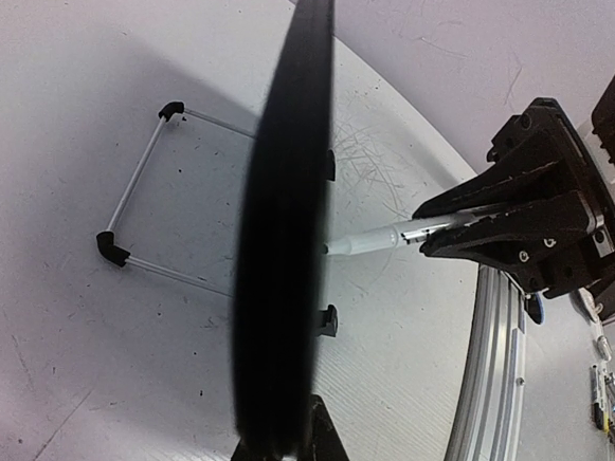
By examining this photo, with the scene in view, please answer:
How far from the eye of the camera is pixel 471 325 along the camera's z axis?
0.39 meters

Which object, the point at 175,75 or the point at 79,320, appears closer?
the point at 79,320

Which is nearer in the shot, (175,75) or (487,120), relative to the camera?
(175,75)

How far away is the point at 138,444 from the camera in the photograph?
0.16 meters

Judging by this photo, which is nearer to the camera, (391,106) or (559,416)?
(559,416)

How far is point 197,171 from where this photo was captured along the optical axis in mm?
281

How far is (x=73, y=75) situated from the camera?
0.25m

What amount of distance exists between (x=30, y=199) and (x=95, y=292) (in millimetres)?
80

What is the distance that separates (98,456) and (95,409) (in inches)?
1.04

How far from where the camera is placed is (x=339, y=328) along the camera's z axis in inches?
10.97

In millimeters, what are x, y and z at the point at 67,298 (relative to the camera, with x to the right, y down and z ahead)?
(-140, 41, 176)

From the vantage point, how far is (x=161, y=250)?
22.9 centimetres

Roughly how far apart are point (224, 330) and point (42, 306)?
0.384 feet

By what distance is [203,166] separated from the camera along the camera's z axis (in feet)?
0.94

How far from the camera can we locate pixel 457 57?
60.2 cm

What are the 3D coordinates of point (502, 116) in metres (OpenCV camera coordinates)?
(0.389, -0.224, 0.623)

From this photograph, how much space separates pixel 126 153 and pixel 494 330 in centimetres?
43.6

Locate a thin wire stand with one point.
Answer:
(138, 188)
